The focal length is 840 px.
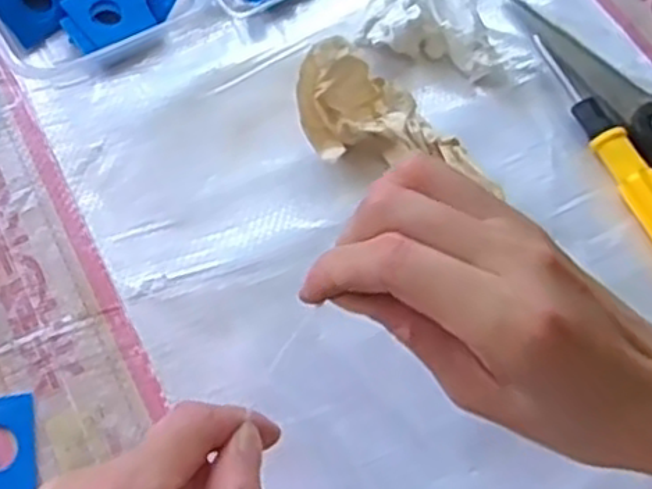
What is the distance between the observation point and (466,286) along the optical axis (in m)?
0.281

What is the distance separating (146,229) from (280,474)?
0.121 m

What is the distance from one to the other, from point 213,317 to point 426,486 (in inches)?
4.36

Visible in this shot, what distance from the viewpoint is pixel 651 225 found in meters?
0.452

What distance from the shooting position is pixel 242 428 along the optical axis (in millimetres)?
298

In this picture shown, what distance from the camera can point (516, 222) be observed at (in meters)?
0.300

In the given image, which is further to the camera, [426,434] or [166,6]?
[166,6]

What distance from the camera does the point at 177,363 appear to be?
1.231ft

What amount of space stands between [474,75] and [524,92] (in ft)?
0.099

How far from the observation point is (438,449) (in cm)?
39.0

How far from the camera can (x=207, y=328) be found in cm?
38.3

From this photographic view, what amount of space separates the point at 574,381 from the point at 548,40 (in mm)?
249

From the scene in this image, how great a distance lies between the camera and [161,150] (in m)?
0.412

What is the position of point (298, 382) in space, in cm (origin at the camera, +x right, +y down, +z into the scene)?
(-1.4, 5.9, 38.6)

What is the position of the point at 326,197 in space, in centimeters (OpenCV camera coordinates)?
(-0.1, -2.3, 42.0)

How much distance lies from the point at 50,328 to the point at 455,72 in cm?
25.4

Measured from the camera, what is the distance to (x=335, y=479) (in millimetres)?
373

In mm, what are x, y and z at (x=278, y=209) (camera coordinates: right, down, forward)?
(-24, -17, 415)

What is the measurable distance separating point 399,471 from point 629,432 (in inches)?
3.88
